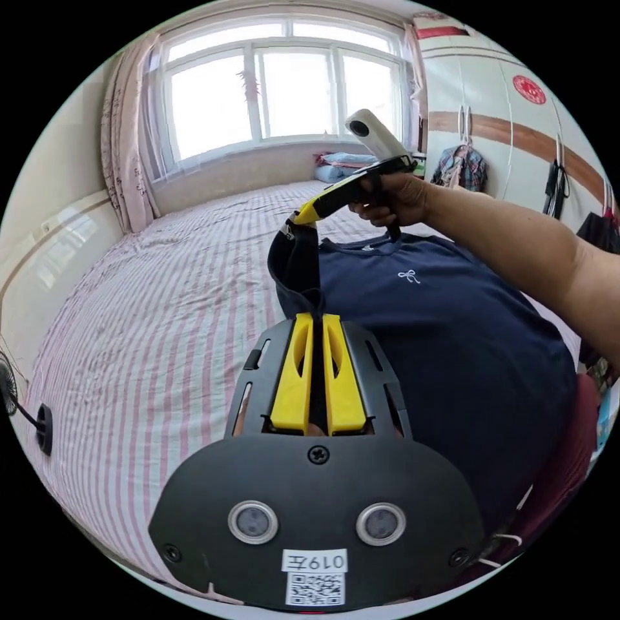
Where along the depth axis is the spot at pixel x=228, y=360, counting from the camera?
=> 32.4 centimetres
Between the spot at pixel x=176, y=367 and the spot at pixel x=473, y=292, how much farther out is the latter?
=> 6.6 centimetres
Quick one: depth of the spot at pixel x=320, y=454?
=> 5.0 centimetres
